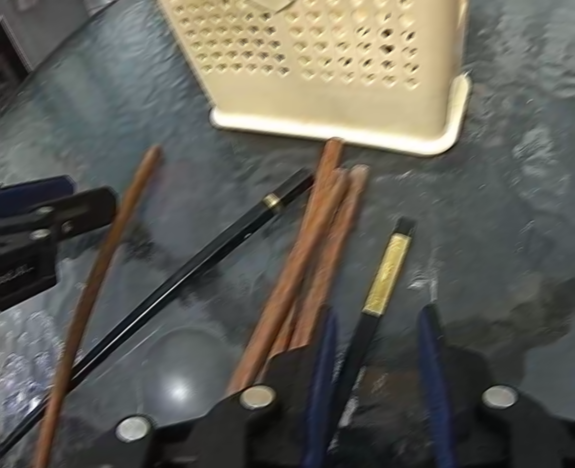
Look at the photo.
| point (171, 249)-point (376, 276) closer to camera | Point (376, 276) |
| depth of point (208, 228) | 189 mm |
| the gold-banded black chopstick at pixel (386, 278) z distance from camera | 146 mm |
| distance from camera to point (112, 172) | 236 mm |
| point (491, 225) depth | 149 mm |
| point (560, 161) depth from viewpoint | 155 mm |
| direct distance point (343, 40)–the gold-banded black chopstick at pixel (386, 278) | 90 mm |
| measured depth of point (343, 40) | 144 mm |
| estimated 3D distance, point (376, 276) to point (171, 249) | 96 mm |
